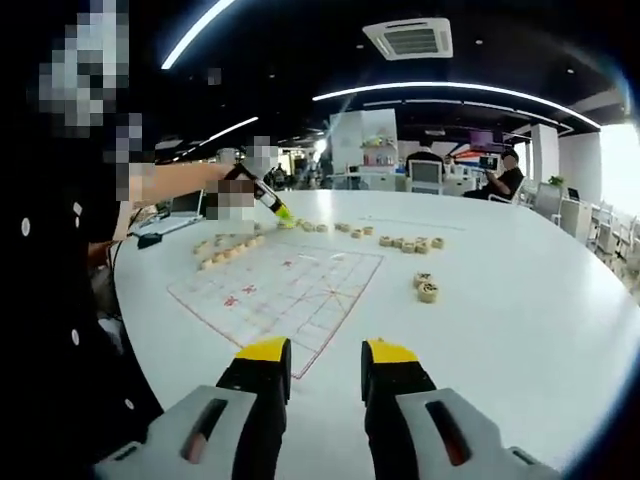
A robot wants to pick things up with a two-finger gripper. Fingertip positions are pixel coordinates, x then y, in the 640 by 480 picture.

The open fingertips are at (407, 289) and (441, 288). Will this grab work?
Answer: Yes

